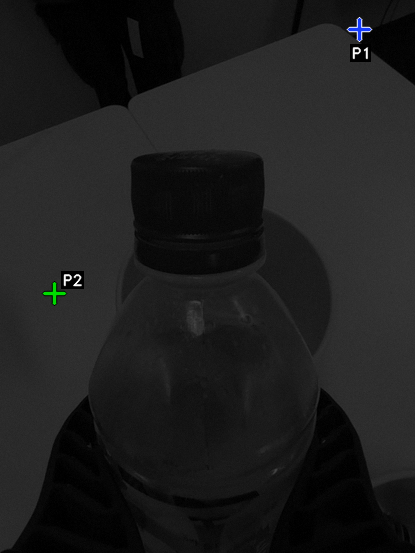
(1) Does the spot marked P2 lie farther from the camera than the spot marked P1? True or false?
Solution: False.
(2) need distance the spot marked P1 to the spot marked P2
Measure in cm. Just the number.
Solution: 232.1
